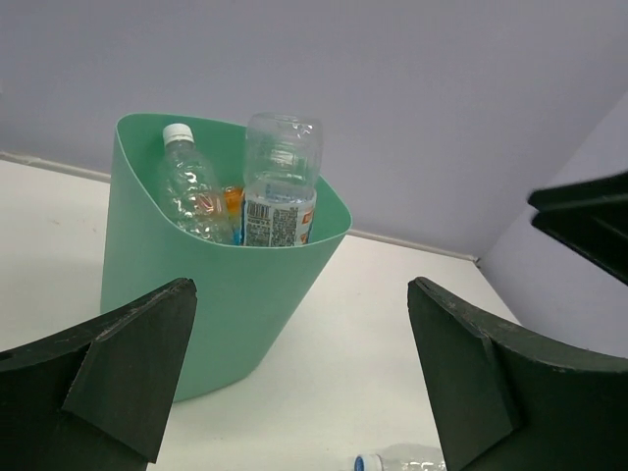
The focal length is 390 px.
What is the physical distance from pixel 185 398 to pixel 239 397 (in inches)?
2.80

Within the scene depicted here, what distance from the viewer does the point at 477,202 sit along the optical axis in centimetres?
97.1

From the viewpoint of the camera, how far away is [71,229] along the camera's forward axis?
565 mm

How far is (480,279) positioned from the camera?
39.85 inches

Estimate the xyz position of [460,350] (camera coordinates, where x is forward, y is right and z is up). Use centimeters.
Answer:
(9.8, 3.7, -2.8)

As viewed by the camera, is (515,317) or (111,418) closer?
(111,418)

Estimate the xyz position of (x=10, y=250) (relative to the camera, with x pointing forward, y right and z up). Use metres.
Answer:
(0.495, -0.400, -0.013)

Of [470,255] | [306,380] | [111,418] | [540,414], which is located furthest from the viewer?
[470,255]

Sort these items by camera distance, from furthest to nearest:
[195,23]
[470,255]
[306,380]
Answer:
[470,255] > [195,23] > [306,380]

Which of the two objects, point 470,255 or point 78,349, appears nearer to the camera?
point 78,349

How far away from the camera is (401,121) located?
2.542 ft

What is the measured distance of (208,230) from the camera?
0.36 meters

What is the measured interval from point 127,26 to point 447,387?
67.3 centimetres

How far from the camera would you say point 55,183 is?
2.045 feet

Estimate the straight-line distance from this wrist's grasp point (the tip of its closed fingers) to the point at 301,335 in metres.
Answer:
0.47

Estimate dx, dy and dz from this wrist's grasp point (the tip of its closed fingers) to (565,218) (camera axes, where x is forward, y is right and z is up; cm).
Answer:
(10.1, 17.0, 3.1)

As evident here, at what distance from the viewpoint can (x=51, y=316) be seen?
45.2 cm

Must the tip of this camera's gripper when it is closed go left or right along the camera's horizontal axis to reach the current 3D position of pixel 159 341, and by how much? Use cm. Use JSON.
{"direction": "left", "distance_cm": 4.2}

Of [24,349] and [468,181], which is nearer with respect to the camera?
[24,349]

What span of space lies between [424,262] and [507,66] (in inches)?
18.15

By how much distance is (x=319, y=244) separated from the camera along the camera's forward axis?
339 mm

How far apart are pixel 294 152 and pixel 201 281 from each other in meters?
0.13

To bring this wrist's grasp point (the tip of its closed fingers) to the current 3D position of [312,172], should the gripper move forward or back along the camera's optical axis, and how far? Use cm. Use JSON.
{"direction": "forward", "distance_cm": 19.6}

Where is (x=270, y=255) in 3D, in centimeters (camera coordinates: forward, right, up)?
(30.1, -3.6, -1.1)

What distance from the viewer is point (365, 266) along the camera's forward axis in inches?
32.48

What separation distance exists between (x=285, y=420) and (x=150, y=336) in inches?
16.45

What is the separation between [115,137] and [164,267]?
4.82 inches
